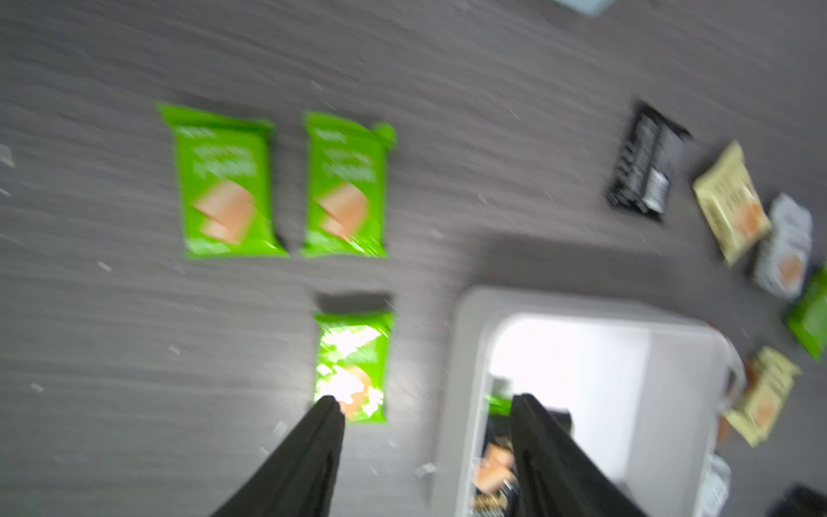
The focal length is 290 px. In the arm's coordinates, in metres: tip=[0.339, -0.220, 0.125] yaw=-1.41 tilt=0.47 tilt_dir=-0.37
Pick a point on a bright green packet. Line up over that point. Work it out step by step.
Bright green packet: at (354, 340)
Going straight down, the gripper lands at: (378, 323)
Offset right in the image ≈ -0.016 m
Offset up in the image ≈ -0.010 m
Image right, in the arm's axes = (cos(yaw), sin(yaw)) = (cos(-1.41), sin(-1.41)) = (0.160, -0.987)
Image up, in the arm's axes = (-sin(yaw), cos(yaw)) = (0.987, 0.160)
Move = offset right × image right + offset up × image up = -0.016 × (0.160, -0.987) + (-0.010) × (0.987, 0.160) = (-0.012, 0.014) m
New position = tip + move = (0.339, -0.220) + (-0.012, 0.014) = (0.327, -0.206) m
Length of the move = √((-0.012)² + 0.014²) = 0.018 m
Lined up before moving (within 0.02 m)? 0.018 < 0.02, so yes
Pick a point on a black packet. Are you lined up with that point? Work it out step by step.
Black packet: at (653, 149)
Going straight down, the gripper lands at: (378, 323)
Offset right in the image ≈ 0.222 m
Offset up in the image ≈ 0.117 m
Image right, in the arm's axes = (cos(yaw), sin(yaw)) = (cos(-1.41), sin(-1.41)) = (0.160, -0.987)
Image up, in the arm's axes = (-sin(yaw), cos(yaw)) = (0.987, 0.160)
Move = offset right × image right + offset up × image up = 0.222 × (0.160, -0.987) + 0.117 × (0.987, 0.160) = (0.151, -0.200) m
New position = tip + move = (0.339, -0.220) + (0.151, -0.200) = (0.490, -0.420) m
Length of the move = √(0.151² + (-0.200)²) = 0.251 m
Lined up (within 0.02 m)? 0.251 ≥ 0.02, so no
